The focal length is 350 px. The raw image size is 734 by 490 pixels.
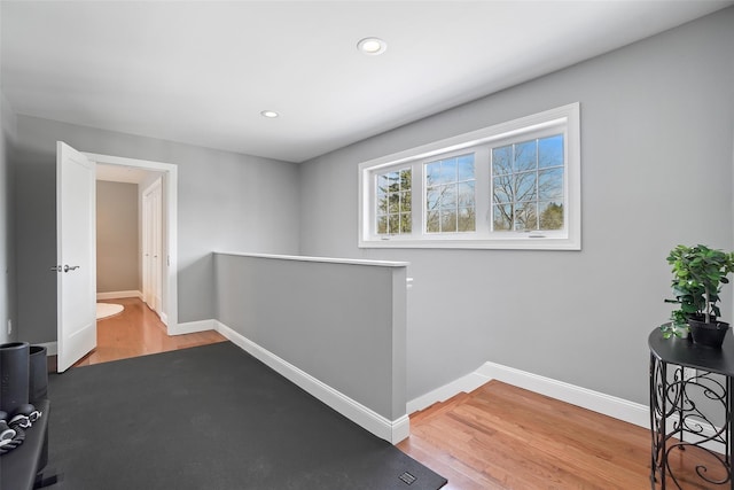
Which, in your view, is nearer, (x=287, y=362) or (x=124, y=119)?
(x=287, y=362)

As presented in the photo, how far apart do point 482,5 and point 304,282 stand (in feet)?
6.79

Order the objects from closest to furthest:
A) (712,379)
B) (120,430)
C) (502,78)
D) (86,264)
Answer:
(712,379)
(120,430)
(502,78)
(86,264)

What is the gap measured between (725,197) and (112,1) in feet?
11.1

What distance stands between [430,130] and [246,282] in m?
2.44

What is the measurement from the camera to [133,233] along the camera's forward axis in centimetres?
717

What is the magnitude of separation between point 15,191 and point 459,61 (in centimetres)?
417

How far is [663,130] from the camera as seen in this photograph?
2033mm

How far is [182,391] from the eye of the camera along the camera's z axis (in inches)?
103

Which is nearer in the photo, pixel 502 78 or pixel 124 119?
pixel 502 78

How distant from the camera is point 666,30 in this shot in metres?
2.02

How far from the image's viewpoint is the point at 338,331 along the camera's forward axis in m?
2.31

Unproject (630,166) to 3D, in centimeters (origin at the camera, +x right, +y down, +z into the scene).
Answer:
(164, -49, 215)

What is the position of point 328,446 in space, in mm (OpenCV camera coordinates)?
(-212, 1112, 1903)

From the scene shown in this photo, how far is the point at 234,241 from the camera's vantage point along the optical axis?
477 centimetres

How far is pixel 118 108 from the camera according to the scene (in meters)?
3.19

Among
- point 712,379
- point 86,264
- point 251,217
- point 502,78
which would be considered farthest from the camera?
point 251,217

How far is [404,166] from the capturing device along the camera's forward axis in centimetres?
380

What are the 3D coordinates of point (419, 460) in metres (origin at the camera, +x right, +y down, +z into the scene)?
(0.27, 1.11, 1.77)

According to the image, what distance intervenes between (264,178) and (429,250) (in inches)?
114

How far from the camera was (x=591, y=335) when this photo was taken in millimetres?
2309

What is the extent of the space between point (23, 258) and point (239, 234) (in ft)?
7.04

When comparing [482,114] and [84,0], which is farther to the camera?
[482,114]
